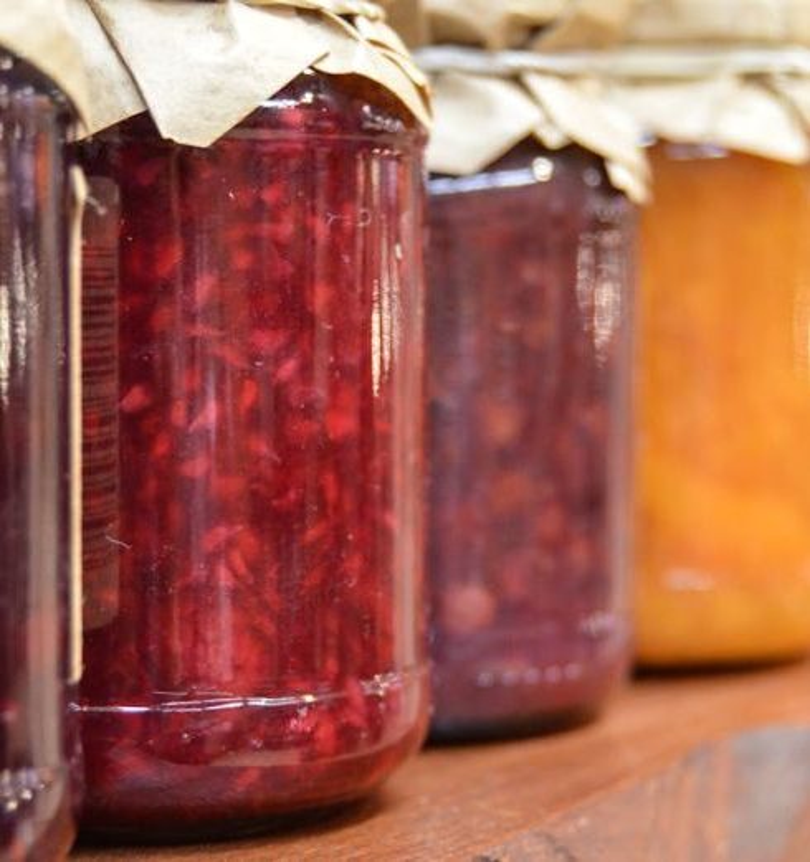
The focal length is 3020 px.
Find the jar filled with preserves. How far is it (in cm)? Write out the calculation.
Position in the image: (524, 395)
Opposite edges: (524, 58), (529, 727)
Size in the image = sqrt((529 - 524)^2 + (727 - 58)^2) = 669 px
Real size ≈ 14.2 cm
Depth = focal length * real size / size in the image = 3020 * 14.2 / 669 = 64.1 cm
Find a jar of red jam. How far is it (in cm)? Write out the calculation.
Position in the image: (253, 463)
Opposite edges: (227, 833), (280, 93)
Size in the image = sqrt((280 - 227)^2 + (833 - 93)^2) = 742 px
Real size ≈ 13.2 cm
Depth = focal length * real size / size in the image = 3020 * 13.2 / 742 = 53.7 cm
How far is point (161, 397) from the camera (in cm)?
53.1
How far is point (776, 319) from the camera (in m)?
0.737
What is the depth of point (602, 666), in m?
0.658
